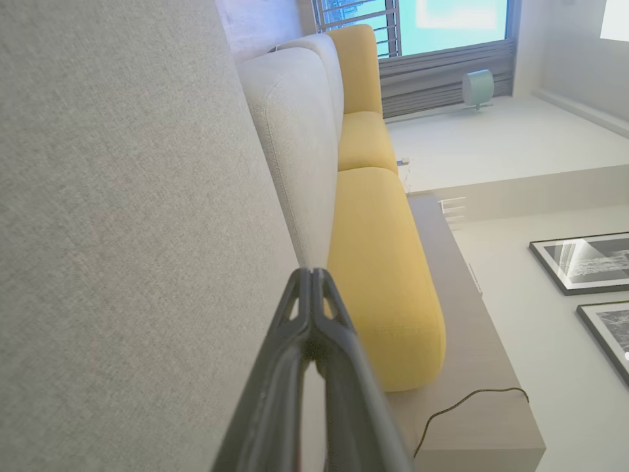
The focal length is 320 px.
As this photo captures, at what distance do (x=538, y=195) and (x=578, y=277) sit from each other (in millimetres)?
644

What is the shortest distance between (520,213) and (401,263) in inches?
58.53

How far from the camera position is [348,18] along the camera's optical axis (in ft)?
11.091

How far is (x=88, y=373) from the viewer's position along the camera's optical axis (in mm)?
140

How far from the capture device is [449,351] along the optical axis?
3.430 feet

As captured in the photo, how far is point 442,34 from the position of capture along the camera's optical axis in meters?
3.376

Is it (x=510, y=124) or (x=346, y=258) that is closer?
(x=346, y=258)

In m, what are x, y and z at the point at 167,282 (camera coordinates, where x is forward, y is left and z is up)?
(0.196, 0.091, -0.029)

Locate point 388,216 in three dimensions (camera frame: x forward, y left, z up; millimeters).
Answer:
(1265, -291, 75)

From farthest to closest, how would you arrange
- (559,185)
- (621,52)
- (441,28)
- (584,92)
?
(441,28) > (584,92) > (621,52) > (559,185)

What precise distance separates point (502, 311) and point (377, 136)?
49.64 inches

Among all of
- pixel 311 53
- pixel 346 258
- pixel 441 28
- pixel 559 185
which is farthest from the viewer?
pixel 441 28

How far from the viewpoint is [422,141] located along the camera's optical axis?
9.110 feet

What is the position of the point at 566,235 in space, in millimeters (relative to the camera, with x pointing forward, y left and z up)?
(1844, -1460, 6)

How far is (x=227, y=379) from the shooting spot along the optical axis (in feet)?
0.810

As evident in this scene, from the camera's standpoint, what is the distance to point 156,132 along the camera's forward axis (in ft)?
0.669

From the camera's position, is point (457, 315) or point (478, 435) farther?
point (457, 315)

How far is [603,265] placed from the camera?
5.189 ft

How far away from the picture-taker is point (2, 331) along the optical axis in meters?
0.111

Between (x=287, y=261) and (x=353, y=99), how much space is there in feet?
8.521

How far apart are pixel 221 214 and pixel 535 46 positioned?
163.73 inches

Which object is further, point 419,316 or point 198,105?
point 419,316

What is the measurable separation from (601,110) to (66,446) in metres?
3.657
